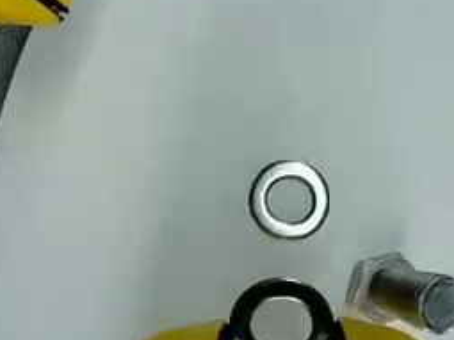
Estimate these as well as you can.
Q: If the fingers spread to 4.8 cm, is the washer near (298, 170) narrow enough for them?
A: yep
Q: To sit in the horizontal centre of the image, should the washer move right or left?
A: left
